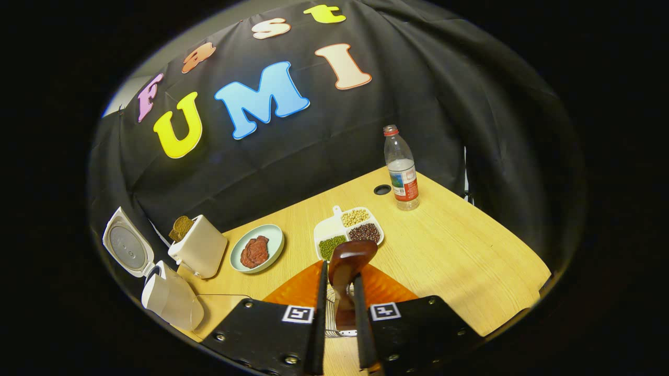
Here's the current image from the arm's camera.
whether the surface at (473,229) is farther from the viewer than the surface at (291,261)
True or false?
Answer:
False.
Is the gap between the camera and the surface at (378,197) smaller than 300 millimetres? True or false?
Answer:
False.
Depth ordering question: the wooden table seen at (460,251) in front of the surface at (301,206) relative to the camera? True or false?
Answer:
True.
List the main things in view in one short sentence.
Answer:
In view are a wooden table, a plastic bottle, a divided white dish of beans, a plate of reddish-brown food, white containers, a gripper holding a dark brown object, and colourful letters on a black cloth.
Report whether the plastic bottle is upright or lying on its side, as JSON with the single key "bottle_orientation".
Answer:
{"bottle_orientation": "upright"}
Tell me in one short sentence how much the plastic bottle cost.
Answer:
I can't tell the bottle's price from this photo.
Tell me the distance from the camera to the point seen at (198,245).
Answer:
372 millimetres.
